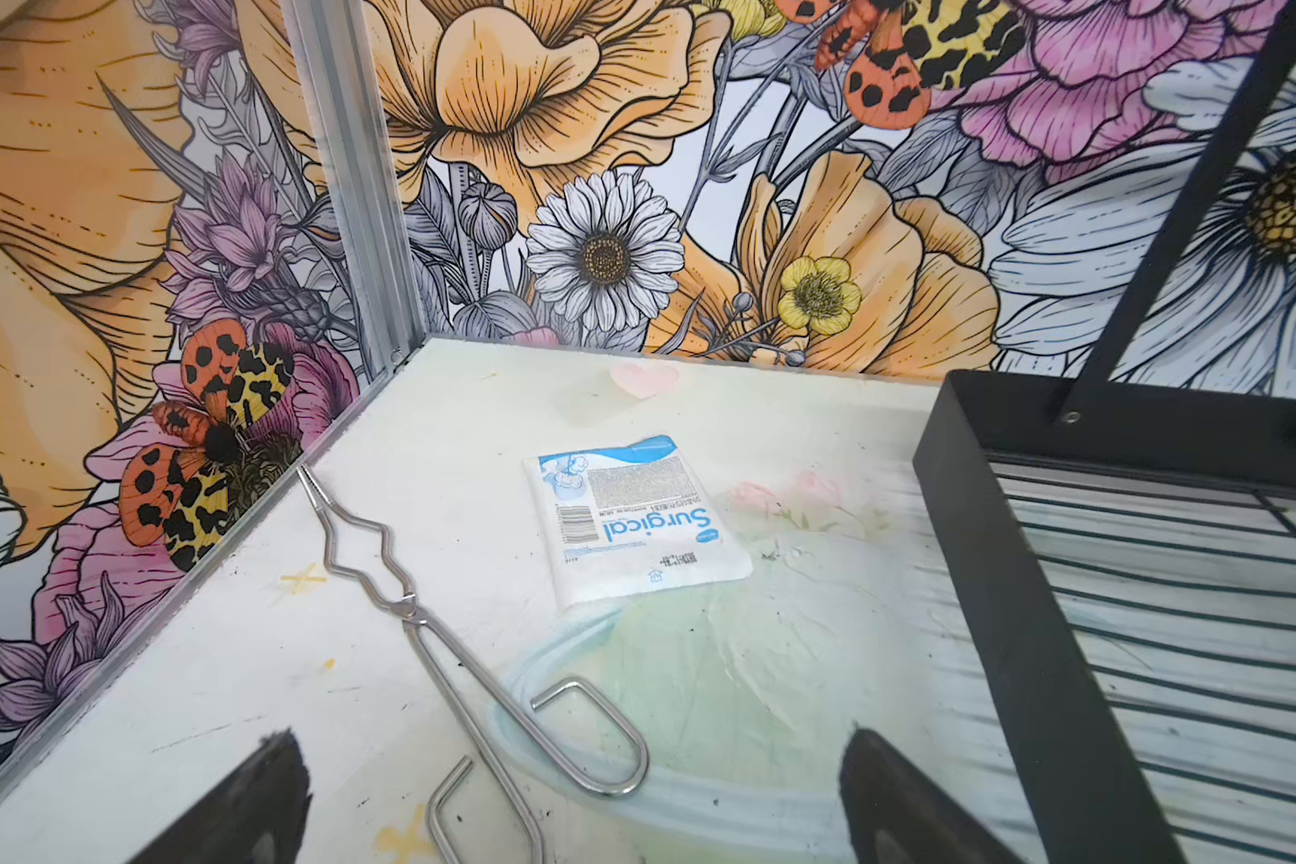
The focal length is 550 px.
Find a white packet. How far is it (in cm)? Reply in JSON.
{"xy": [635, 531], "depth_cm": 28.3}
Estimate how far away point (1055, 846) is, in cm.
15.9
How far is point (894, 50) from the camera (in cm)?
32.9
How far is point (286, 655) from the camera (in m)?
0.241
